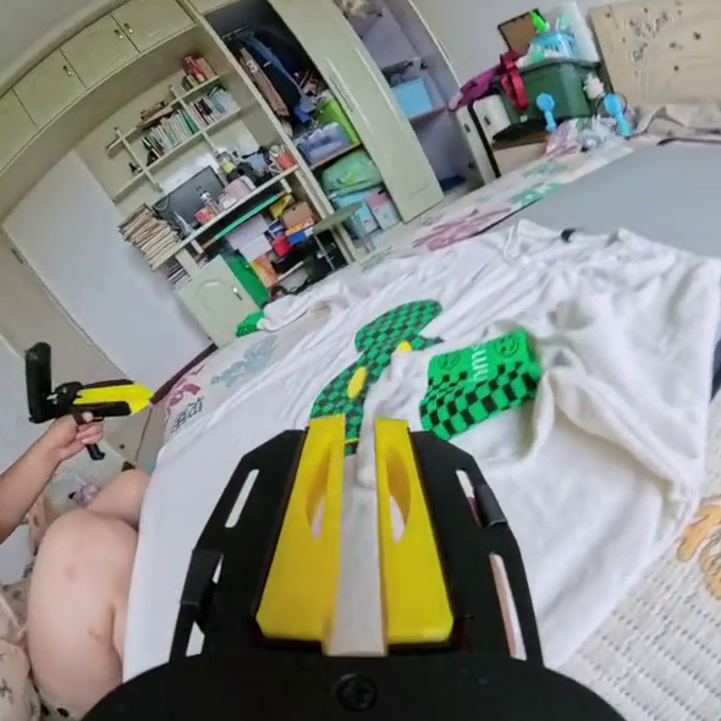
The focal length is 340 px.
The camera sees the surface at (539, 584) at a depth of 0.18 m.
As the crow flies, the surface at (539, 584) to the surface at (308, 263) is 3.78 m.
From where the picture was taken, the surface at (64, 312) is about 3.18 m away.
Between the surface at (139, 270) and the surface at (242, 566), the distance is 4.33 m.
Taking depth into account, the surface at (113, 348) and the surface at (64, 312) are 0.77 m apart.
